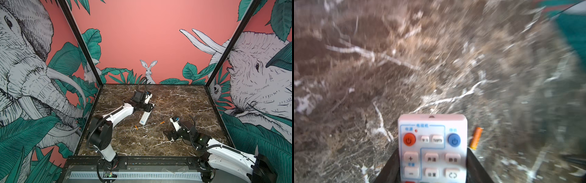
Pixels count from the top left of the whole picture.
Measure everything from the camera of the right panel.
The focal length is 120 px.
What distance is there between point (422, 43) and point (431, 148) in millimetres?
221

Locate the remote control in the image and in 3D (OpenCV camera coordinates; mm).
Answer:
(432, 131), at (-5, 24, 77)

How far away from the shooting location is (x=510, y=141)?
0.277 m

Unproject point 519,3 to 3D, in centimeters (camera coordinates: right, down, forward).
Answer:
(26.4, -27.5, 39.5)

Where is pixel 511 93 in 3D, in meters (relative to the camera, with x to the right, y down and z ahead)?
(0.179, 0.003, 0.306)

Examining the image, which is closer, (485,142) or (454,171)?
(454,171)

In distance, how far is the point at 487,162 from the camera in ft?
0.816

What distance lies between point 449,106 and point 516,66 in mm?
230

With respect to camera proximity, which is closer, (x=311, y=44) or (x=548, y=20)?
(x=311, y=44)

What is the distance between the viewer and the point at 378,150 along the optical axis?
189 millimetres

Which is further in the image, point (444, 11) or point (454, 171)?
point (444, 11)

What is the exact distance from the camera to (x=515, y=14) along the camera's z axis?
0.376 m

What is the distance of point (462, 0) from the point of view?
31.6cm

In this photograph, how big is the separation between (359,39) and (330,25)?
0.053 metres

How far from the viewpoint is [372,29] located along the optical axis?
8.73 inches

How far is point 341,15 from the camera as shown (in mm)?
207

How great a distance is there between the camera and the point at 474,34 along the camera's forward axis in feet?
1.001

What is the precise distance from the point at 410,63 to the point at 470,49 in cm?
15.3
